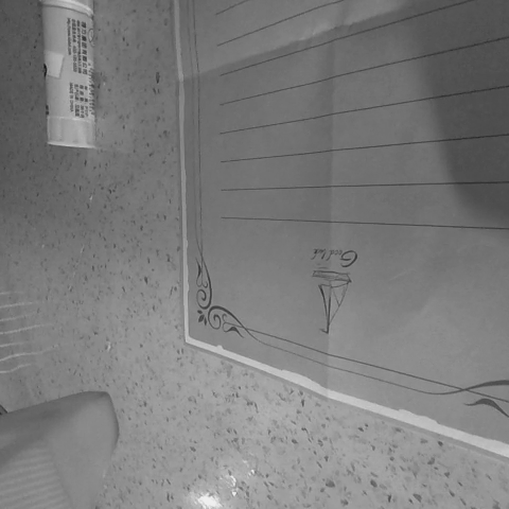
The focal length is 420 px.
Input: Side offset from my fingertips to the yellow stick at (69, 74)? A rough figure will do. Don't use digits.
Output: left: fourteen centimetres
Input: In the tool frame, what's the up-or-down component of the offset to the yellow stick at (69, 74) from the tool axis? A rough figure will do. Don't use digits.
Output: up: six centimetres
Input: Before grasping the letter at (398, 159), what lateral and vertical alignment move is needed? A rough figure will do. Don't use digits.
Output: right: two centimetres, then up: four centimetres
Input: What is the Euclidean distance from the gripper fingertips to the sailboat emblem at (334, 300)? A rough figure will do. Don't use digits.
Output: six centimetres
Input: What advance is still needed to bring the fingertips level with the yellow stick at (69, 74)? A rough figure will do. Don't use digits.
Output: eighteen centimetres
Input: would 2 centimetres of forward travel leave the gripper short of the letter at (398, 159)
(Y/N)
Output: Y
